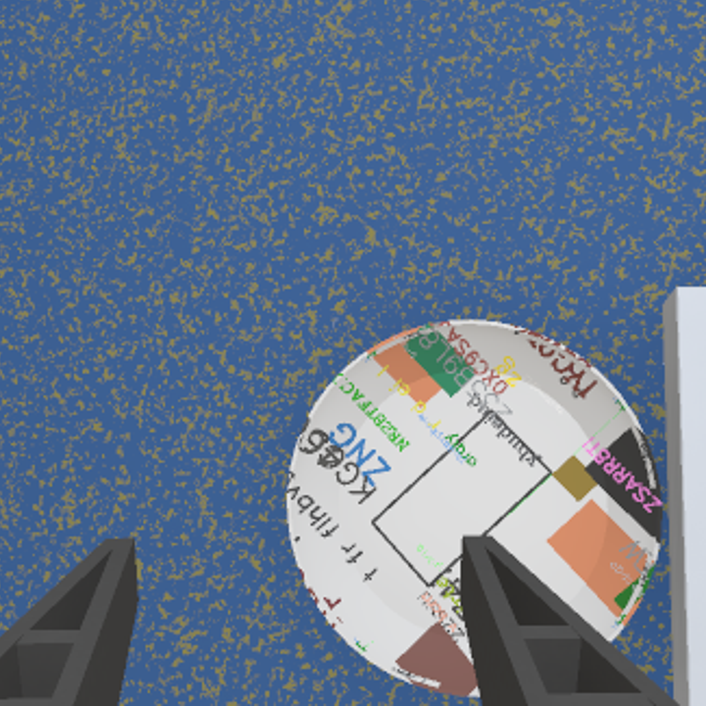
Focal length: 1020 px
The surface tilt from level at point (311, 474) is 41°.
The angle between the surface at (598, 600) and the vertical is 52°.
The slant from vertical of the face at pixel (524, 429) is 90°.
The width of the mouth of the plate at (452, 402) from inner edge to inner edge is 12.7 centimetres.
